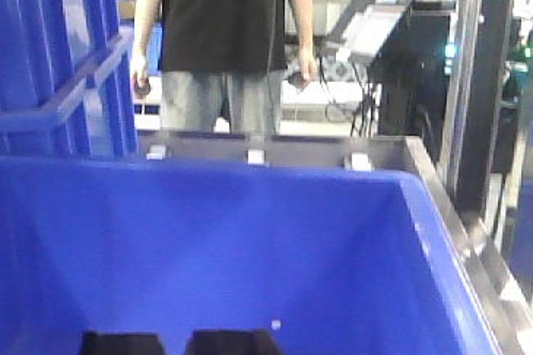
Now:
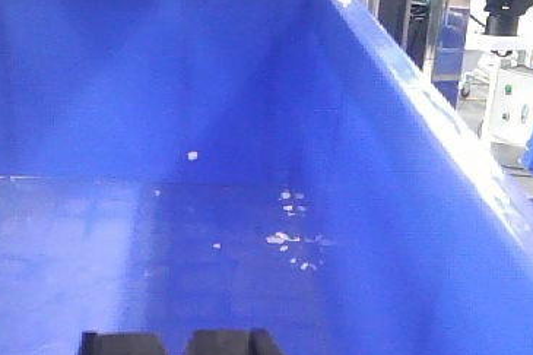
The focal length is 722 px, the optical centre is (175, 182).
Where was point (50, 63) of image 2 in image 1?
[148, 240]
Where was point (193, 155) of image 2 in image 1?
[277, 324]
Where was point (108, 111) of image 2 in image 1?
[199, 283]
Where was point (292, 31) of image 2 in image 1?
[373, 224]
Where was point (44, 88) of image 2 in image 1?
[142, 260]
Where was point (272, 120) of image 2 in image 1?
[352, 300]
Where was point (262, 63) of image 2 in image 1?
[343, 250]
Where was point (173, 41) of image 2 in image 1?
[260, 227]
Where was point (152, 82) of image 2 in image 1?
[240, 261]
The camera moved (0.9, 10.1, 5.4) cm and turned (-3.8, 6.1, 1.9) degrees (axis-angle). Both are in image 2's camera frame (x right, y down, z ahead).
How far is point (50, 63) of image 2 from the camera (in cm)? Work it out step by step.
In image 1: (148, 240)
Lens distortion: small
With the camera's turn undone = (148, 240) rotated by (3.8, -6.1, -1.9) degrees = (72, 194)
Parallax in y = 194 - 63 = 131 px
Pixels from centre = 194 - 182 = 12 px
Depth = (focal length · move down - pixels from centre · move ahead) / parallax = (722 · 10.1 - 12 · 5.4) / 131 = (7292.2 - 64.8) / 131 = 7227.4 / 131 = 55.2 cm
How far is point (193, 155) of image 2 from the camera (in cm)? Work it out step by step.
In image 1: (277, 324)
Lens distortion: small
With the camera's turn undone = (277, 324) rotated by (3.8, -6.1, -1.9) degrees = (203, 272)
Parallax in y = 272 - 155 = 117 px
Pixels from centre = 272 - 182 = 90 px
Depth = (focal length · move down - pixels from centre · move ahead) / parallax = (722 · 10.1 - 90 · 5.4) / 117 = (7292.2 - 486) / 117 = 6806.2 / 117 = 58.2 cm
